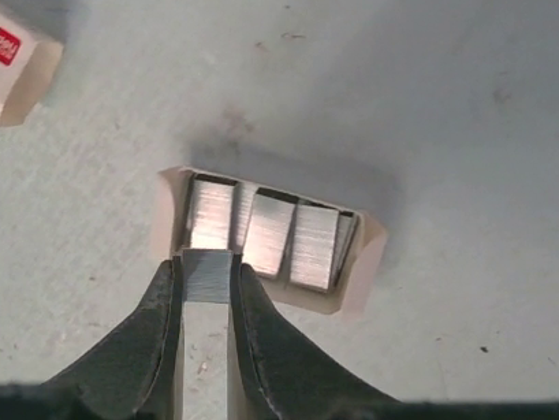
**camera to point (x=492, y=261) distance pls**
Approximately 175 mm

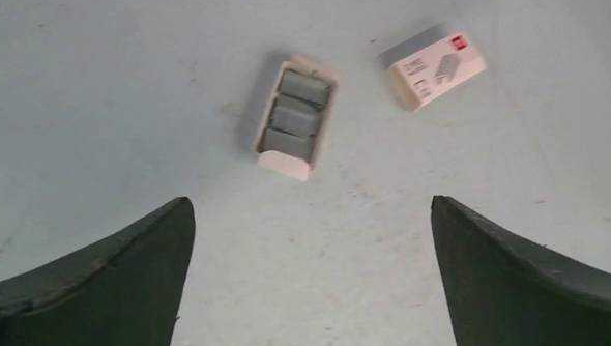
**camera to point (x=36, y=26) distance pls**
Approximately 220 mm

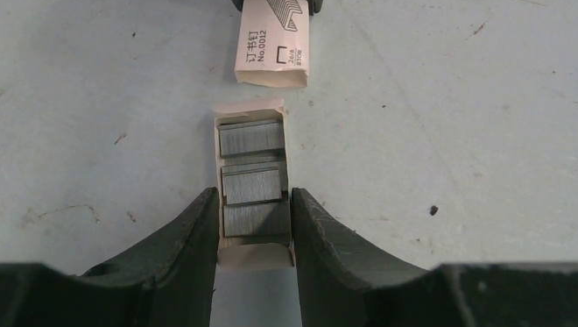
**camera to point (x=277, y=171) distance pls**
Approximately 150 mm

